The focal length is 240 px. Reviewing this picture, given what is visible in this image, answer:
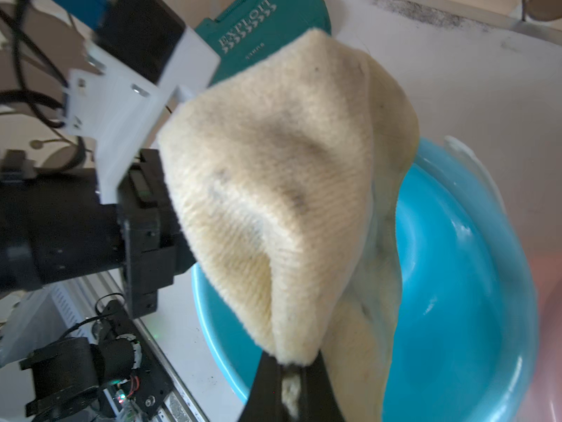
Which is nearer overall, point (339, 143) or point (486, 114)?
point (339, 143)

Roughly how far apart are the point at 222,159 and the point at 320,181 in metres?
0.028

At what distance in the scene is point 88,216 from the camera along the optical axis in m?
0.128

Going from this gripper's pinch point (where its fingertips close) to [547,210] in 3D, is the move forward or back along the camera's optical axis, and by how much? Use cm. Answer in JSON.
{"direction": "forward", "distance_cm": 18.6}

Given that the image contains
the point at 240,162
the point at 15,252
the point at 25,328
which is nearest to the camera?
the point at 240,162

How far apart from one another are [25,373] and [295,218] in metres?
0.439

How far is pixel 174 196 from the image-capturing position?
7.1cm

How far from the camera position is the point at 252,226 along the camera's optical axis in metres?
0.070

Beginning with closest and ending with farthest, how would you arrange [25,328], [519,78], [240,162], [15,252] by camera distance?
[240,162] → [15,252] → [519,78] → [25,328]

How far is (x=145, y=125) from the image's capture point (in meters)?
0.109

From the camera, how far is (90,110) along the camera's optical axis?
11.0cm

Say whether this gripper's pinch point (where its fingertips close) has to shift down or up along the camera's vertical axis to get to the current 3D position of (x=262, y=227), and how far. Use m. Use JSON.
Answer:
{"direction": "up", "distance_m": 0.045}

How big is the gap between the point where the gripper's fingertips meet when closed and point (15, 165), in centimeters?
14.9

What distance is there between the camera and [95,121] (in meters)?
0.111

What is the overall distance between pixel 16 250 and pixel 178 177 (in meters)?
0.107

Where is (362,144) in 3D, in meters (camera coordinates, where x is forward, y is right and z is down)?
(0.069, 0.024, -0.018)

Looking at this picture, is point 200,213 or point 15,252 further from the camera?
point 15,252

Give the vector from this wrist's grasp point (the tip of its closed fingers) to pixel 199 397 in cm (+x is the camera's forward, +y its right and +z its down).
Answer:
(28.0, -13.1, 22.1)

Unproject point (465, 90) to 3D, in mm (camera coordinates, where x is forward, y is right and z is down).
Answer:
(339, 274, -166)

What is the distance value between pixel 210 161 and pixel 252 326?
4.9cm

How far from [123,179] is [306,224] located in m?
0.117

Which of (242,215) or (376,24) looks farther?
(376,24)

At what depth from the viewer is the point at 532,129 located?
0.302 metres

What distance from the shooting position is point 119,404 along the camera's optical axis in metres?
0.399

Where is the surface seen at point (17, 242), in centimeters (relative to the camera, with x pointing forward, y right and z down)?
(11.4, -12.2, 1.4)

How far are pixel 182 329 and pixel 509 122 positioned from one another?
1.885 ft

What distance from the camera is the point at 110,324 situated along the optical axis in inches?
17.62
